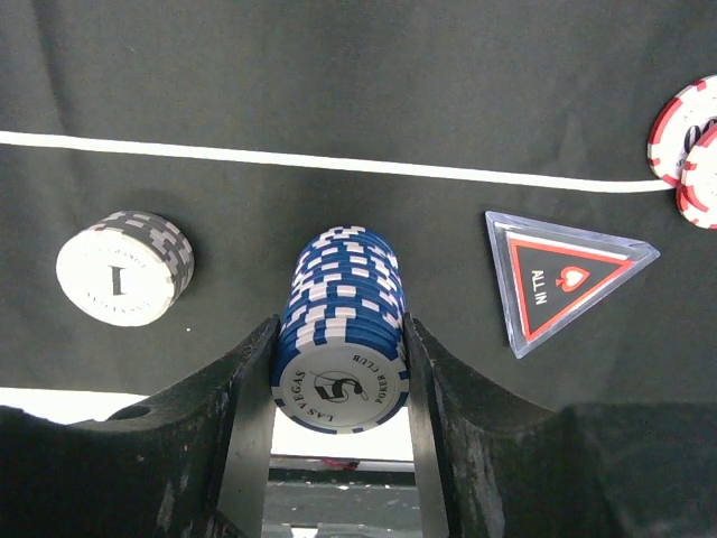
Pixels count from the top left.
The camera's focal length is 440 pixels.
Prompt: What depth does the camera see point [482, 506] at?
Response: roughly 2.4 in

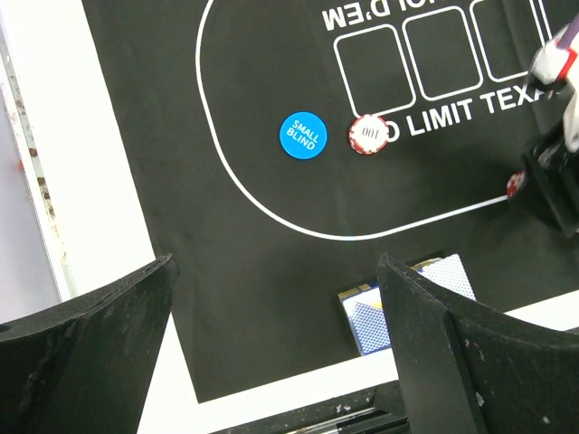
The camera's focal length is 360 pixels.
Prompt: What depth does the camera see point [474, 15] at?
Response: roughly 15.3 in

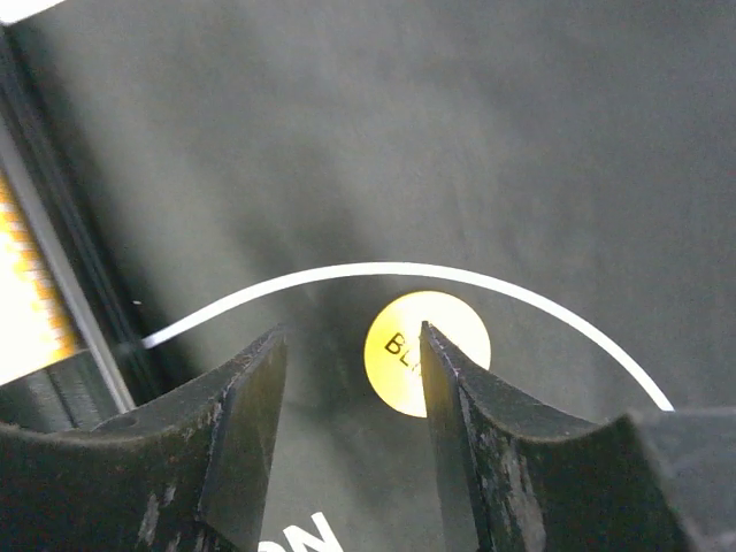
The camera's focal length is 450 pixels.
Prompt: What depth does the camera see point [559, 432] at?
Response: roughly 2.5 in

